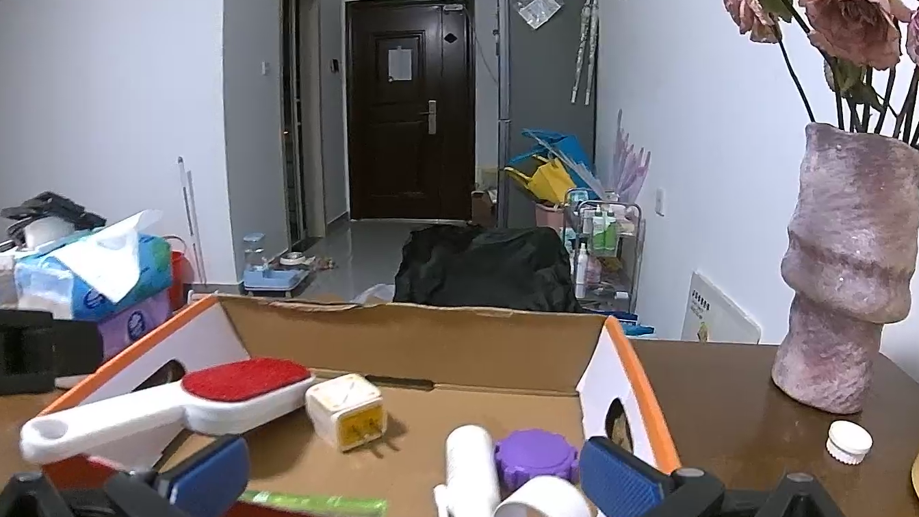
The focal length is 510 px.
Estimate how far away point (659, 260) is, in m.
1.611
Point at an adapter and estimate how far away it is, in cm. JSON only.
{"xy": [345, 410], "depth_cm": 31.9}
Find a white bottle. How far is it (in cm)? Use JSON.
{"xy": [472, 465], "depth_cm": 27.3}
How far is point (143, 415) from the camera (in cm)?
24.2
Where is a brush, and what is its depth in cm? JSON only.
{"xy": [187, 407], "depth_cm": 27.4}
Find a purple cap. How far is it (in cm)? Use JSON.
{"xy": [534, 454], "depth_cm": 29.5}
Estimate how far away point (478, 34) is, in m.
4.003
